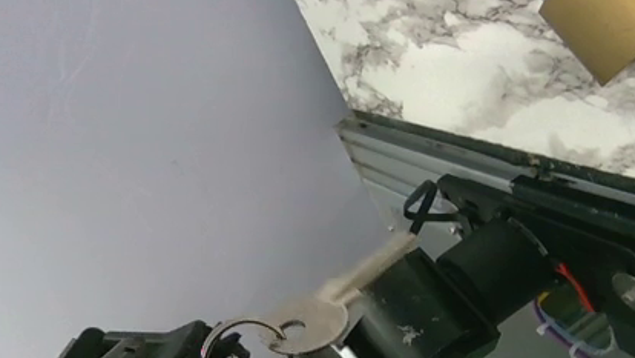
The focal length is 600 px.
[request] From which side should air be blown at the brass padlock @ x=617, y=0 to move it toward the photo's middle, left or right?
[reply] Right.
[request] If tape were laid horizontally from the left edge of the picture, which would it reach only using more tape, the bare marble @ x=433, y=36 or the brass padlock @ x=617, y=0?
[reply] The brass padlock.
